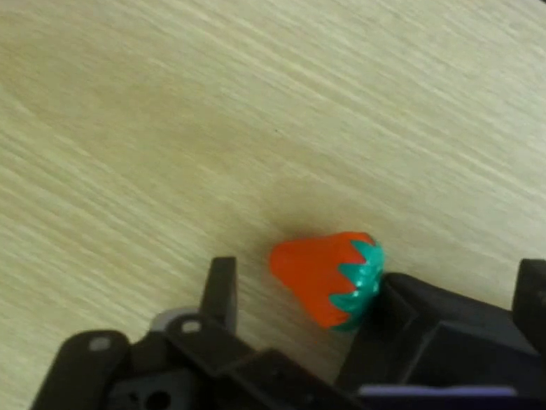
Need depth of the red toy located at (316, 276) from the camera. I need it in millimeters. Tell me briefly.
The depth of the red toy located at (316, 276) is 212 mm.
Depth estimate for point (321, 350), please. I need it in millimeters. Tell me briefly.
The camera is separated from point (321, 350) by 256 mm.
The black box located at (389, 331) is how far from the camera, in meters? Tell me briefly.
The distance from the camera to the black box located at (389, 331) is 0.204 m.
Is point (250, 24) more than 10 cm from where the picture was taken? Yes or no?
Yes
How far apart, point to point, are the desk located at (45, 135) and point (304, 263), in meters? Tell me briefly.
The real-world distance between the desk located at (45, 135) and point (304, 263) is approximately 0.133 m.
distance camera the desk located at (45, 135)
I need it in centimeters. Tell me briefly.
The z-distance from the camera to the desk located at (45, 135) is 24.0 cm.
